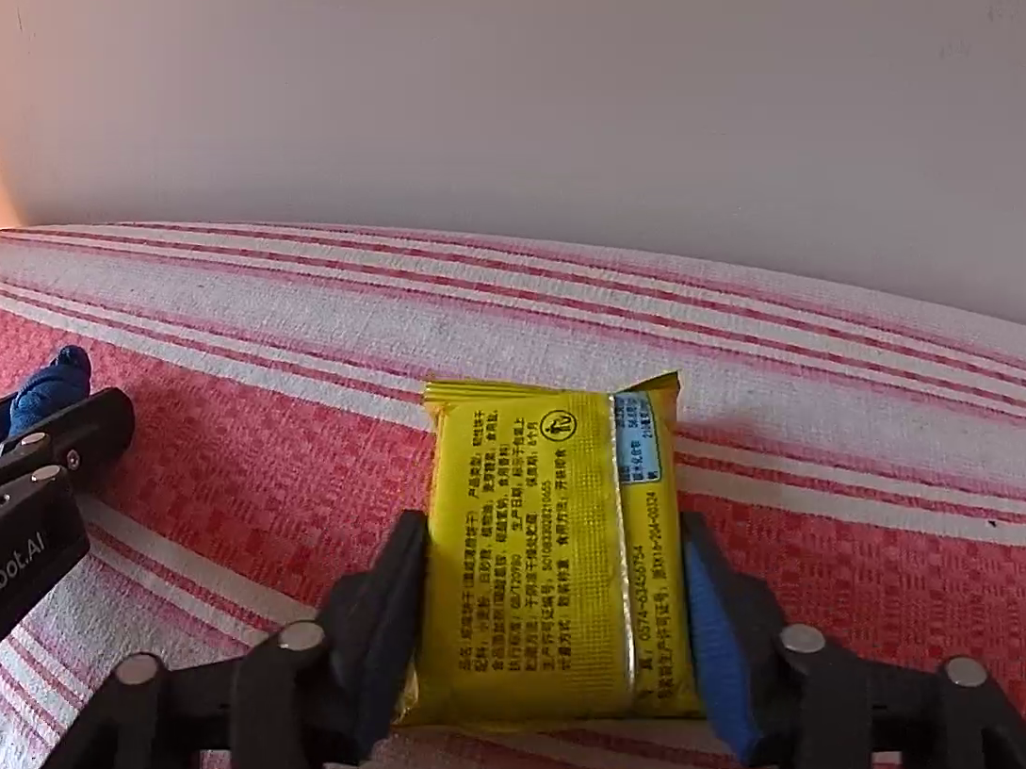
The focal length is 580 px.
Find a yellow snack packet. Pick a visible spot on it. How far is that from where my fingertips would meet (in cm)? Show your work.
Where the fingertips would meet: pixel (549, 538), depth ≈ 12.9 cm
Yellow snack packet: pixel (553, 618), depth ≈ 9.6 cm
Forward = object depth − fingertip depth = 9.6 − 12.9 = -3.3 cm
Right of the fingertips ≈ 0.0 cm
Down from the fingertips ≈ 0.6 cm
Total distance = √(forward² + right² + down²) = √((-3.3)² + 0.0² + 0.6²) = 3.4 cm
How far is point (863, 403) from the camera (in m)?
0.14
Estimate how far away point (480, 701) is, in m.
0.09
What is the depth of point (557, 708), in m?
0.09
